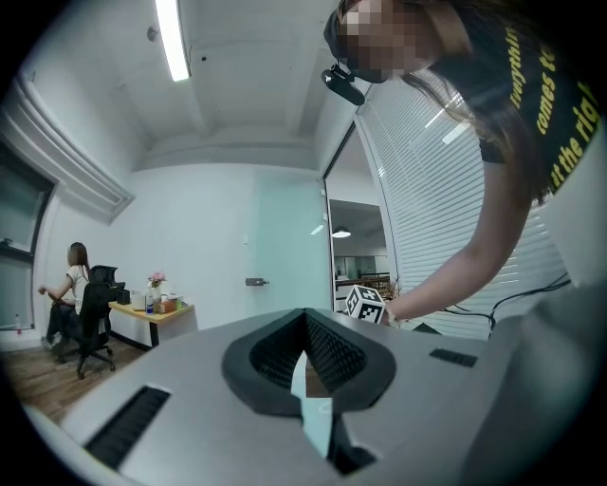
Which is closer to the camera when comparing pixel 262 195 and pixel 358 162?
pixel 262 195

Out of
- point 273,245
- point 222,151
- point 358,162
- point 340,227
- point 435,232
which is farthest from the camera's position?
point 340,227

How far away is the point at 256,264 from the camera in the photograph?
4.693ft

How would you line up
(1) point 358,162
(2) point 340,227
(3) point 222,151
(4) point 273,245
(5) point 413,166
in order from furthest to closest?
(2) point 340,227, (1) point 358,162, (3) point 222,151, (4) point 273,245, (5) point 413,166

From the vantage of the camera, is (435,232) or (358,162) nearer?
(435,232)

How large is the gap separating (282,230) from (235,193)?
2.399 feet

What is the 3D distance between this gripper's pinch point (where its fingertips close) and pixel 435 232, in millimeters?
643

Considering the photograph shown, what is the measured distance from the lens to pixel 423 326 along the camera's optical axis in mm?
373

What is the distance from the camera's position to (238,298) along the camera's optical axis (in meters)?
1.328

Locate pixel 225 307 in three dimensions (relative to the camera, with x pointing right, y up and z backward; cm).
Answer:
(-80.4, -68.8, -128.8)

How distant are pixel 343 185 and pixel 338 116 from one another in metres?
0.983

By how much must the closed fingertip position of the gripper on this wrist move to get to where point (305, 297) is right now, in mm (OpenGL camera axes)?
(16, -541, -1310)

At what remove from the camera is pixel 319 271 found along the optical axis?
59.15 inches

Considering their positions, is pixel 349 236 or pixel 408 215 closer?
pixel 408 215

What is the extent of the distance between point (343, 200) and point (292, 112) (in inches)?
61.51

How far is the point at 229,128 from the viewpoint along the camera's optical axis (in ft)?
6.204

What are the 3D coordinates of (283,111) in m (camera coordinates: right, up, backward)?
(-0.318, 2.006, -1.775)

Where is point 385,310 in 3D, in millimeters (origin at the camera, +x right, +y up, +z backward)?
(199, -172, -300)

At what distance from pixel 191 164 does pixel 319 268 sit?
222.8cm

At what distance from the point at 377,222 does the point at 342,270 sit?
153.6 centimetres

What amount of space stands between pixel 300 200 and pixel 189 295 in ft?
5.414

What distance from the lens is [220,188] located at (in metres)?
1.555

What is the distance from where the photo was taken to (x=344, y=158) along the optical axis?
2.134 metres

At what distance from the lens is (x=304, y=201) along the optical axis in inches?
65.87

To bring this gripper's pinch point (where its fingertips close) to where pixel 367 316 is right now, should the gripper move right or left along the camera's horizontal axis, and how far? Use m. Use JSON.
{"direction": "right", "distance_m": 0.129}

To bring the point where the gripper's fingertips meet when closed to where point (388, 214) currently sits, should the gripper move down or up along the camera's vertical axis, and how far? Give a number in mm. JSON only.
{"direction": "up", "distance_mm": 192}

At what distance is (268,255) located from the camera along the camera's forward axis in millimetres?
1467
